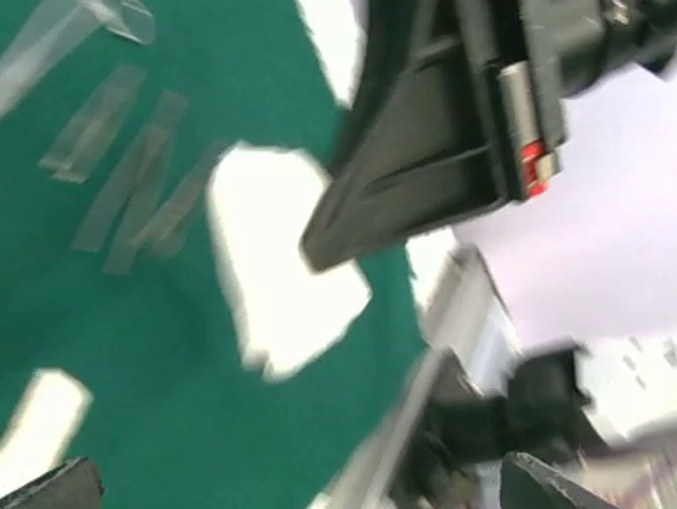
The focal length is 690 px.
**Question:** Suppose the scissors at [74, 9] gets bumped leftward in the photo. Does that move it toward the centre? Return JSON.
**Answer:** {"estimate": "no"}

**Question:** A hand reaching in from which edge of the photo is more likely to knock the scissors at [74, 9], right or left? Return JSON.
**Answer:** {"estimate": "left"}

